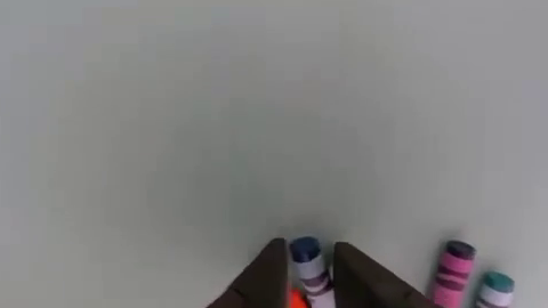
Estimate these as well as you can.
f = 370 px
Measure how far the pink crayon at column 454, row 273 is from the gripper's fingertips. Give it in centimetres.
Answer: Approx. 5cm
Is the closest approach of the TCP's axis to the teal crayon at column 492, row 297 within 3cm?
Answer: No
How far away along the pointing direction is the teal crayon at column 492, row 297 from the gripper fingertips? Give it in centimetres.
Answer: Approx. 1cm
